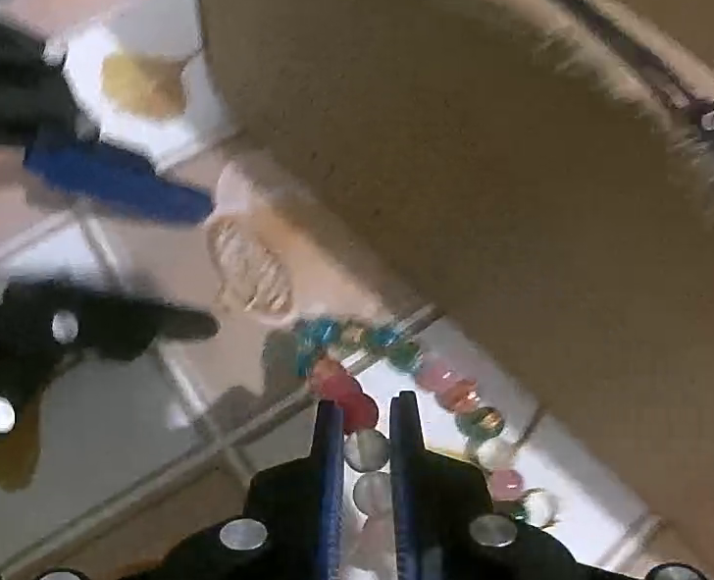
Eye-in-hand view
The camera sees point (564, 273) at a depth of 14.3 cm.
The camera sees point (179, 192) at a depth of 19.8 cm.
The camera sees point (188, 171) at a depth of 22.2 cm.
